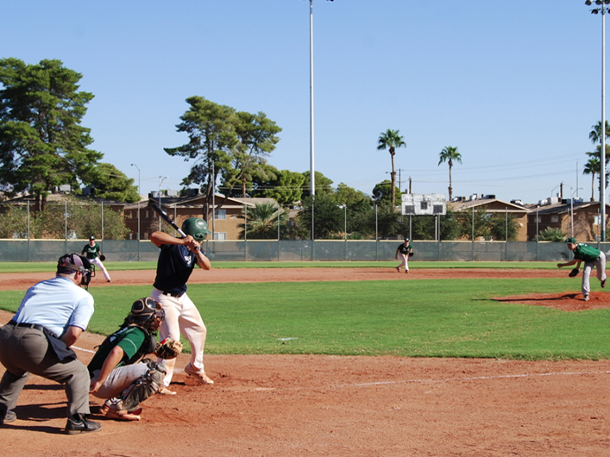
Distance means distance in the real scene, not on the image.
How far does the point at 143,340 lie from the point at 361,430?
2.37m

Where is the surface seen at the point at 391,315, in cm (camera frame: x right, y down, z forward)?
(212, 213, 1550)

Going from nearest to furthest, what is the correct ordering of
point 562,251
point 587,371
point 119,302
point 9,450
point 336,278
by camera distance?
1. point 9,450
2. point 587,371
3. point 119,302
4. point 336,278
5. point 562,251

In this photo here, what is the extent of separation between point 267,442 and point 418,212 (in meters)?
52.3

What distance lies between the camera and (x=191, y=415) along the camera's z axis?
637 centimetres

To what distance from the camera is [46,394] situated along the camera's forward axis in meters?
7.33

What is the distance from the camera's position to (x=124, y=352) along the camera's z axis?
627 centimetres

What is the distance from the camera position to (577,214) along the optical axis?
7918 cm

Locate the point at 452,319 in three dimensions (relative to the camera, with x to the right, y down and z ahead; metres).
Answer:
(3.42, 2.11, 14.62)

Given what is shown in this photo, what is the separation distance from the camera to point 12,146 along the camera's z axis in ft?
195

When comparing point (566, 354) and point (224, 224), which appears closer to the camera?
point (566, 354)

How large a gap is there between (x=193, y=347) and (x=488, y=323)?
824 cm

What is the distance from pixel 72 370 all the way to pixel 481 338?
8.38m

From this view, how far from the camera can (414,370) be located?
8.90 metres

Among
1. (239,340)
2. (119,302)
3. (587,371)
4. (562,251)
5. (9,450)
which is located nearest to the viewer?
(9,450)

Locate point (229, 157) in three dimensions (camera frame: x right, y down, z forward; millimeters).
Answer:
(-8106, -7600, 67330)

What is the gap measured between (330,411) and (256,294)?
1458 centimetres

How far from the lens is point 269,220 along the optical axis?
198ft

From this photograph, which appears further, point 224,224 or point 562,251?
point 224,224

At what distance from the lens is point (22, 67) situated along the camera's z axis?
60337mm

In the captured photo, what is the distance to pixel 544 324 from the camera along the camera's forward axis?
13.8m

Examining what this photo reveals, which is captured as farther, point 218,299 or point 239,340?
point 218,299

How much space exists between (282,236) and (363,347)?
1936 inches
